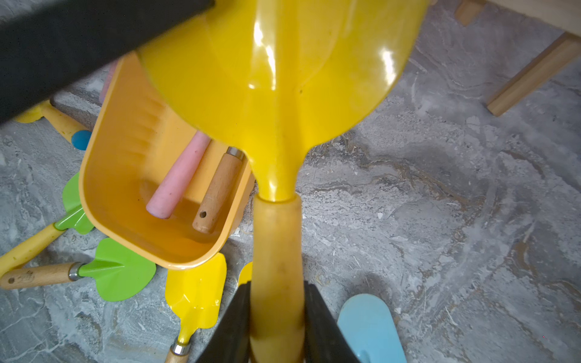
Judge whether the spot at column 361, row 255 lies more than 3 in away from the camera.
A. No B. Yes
B
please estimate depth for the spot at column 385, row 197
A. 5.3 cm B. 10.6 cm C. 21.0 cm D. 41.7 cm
C
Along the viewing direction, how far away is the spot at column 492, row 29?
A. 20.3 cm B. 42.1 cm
A
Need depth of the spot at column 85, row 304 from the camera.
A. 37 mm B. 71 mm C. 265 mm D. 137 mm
C
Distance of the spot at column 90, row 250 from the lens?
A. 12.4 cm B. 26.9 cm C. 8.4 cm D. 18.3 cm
B
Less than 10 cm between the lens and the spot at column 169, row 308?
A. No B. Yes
A
